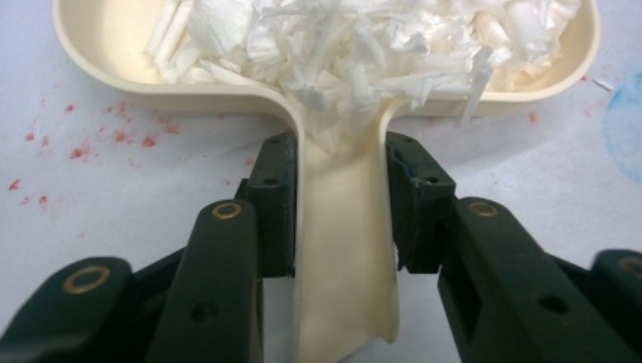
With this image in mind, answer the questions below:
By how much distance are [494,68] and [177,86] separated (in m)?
0.094

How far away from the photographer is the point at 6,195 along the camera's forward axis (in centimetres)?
11.2

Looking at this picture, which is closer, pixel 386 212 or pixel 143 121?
pixel 386 212

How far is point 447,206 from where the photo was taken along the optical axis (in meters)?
0.074

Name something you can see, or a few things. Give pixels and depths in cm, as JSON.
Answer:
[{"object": "dustpan handle", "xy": [344, 227], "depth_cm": 9.9}, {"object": "shreds", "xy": [364, 46], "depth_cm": 9.2}]

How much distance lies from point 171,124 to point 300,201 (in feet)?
0.211

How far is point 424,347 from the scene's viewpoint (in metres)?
0.114

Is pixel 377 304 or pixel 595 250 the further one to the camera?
pixel 595 250

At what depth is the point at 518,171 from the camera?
126mm

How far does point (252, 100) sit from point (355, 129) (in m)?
0.031

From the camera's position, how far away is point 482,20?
0.330 ft

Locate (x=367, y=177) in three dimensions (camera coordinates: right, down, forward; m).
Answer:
(0.014, -0.001, 0.100)

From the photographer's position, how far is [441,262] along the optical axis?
0.078 m

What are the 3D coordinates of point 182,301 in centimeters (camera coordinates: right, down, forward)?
(-2.1, 1.8, 4.9)

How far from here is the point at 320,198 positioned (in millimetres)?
100

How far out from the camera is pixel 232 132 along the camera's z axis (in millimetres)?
120

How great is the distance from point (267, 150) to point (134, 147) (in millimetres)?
60
